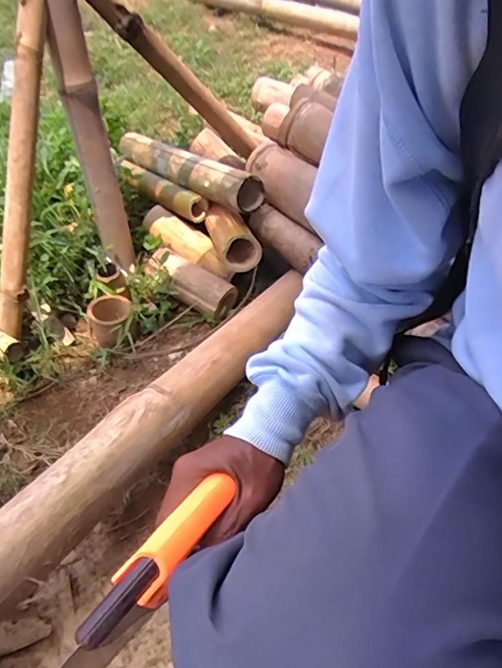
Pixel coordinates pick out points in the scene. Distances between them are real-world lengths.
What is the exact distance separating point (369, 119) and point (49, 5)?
62.9cm

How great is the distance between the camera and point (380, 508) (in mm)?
207

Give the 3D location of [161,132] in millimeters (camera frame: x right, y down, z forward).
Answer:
(-245, -547, 1320)

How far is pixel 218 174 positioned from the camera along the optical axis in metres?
0.905

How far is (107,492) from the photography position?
553 millimetres

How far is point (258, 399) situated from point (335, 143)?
8.25 inches

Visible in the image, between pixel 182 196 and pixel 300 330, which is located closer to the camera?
pixel 300 330

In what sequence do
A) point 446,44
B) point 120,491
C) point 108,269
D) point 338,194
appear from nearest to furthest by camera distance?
point 446,44, point 338,194, point 120,491, point 108,269

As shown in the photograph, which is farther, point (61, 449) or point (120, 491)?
point (61, 449)

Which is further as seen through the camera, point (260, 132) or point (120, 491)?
point (260, 132)

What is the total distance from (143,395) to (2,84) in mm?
1262

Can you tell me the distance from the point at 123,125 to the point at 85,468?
1.006 metres

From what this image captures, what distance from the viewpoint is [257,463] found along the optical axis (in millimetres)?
368

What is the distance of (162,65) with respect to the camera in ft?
2.650

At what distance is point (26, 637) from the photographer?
53.2 centimetres

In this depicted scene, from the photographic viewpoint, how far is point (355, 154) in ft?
1.074

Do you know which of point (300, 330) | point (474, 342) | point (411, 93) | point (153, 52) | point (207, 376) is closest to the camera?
point (411, 93)

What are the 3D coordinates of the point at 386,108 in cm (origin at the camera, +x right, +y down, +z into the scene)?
(7.3, -12.2, 26.7)

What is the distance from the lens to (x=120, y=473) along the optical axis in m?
0.571

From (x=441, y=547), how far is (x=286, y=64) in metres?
1.787

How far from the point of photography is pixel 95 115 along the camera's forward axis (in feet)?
2.582

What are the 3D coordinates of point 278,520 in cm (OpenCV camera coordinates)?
(1.3, 8.9, 22.2)

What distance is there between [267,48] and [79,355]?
145.1cm
